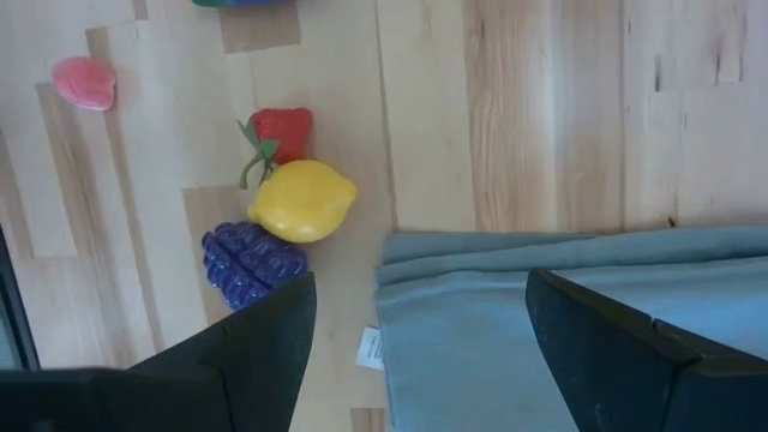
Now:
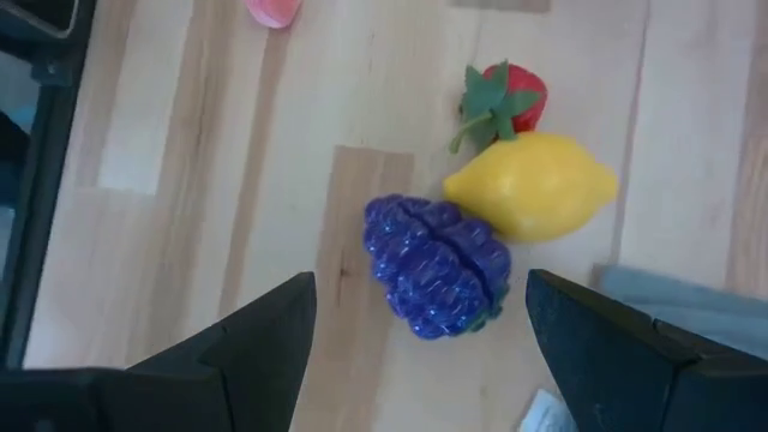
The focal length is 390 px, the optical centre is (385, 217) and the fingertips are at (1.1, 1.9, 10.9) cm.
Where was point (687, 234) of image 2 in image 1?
[443, 196]
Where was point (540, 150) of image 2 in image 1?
[294, 178]
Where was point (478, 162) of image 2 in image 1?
[259, 195]
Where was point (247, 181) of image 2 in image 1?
[133, 231]
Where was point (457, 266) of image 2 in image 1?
[249, 281]
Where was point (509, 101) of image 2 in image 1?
[264, 145]
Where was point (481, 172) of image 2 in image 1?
[260, 203]
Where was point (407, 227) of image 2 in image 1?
[219, 255]
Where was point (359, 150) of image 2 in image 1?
[197, 189]
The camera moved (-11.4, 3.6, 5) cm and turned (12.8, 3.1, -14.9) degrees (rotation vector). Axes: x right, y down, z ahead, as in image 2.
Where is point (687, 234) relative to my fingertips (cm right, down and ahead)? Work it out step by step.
Same point in image 1: (443, 196)
Lens distortion: small
Corrected for the turn = (443, 196) rotated by (-12.8, -3.1, 14.9) degrees = (415, 296)
Disparity in x = 415 - 687 = -272 px
Pixels from centre = 415 - 385 = 30 px
Depth = (focal length * move right - pixels from centre * move ahead) / disparity = (390 * (-11.4) - 30 * 5) / (-272) = (-4446 - 150) / (-272) = -4596 / (-272) = 16.9 cm
Right of the camera ~ 13.3 cm
Down from the camera ~ 0.8 cm
Offset = (right, down, depth) - fingertips = (13.3, 0.8, 16.9) - (1.1, 1.9, 10.9) = (12.2, -1.1, 6.0) cm
Between the fingers? no
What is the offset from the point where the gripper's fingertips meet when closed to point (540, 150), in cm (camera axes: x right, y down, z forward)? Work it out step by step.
Same point in image 1: (294, 178)
Lens distortion: small
Corrected for the turn = (294, 178) rotated by (-12.8, -3.1, 14.9) degrees = (274, 239)
Disparity in x = 274 - 540 = -266 px
Pixels from centre = 274 - 385 = -111 px
Depth = (focal length * move right - pixels from centre * move ahead) / disparity = (390 * (-11.4) - (-111) * 5) / (-266) = (-4446 - (-555)) / (-266) = -3891 / (-266) = 14.6 cm
Right of the camera = (x - centre x) * depth / focal length = (540 - 385) * 14.6 / 390 = 5.8 cm
Down from the camera = (y - centre y) * depth / focal length = (150 - 217) * 14.6 / 390 = -2.5 cm
Offset = (right, down, depth) - fingertips = (5.8, -2.5, 14.6) - (1.1, 1.9, 10.9) = (4.7, -4.4, 3.7) cm
Between the fingers? no
